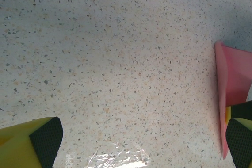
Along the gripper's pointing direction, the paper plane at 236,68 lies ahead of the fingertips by 194 millimetres.
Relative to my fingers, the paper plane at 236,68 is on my right.
